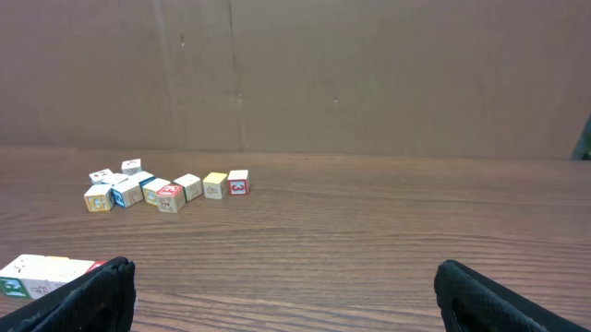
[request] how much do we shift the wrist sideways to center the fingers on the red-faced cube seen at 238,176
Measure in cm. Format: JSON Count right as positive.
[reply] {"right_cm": -8.9}
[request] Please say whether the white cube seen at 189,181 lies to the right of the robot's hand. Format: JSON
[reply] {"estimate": false}
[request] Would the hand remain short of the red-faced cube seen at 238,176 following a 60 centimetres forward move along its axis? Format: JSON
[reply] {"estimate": false}
